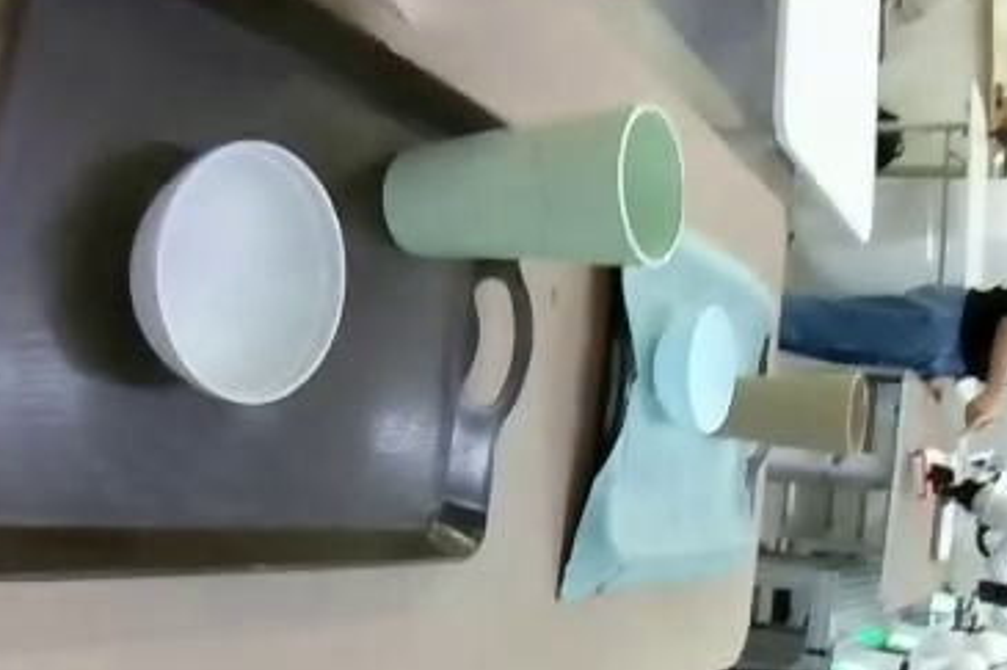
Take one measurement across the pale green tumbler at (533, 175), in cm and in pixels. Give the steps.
Real span ≈ 7.1 cm
Endpoints: (533, 128), (533, 257)
Span in pixels = 257 − 128 = 129 px
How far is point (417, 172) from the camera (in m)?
0.550
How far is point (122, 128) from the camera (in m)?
0.418
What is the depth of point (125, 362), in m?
0.442
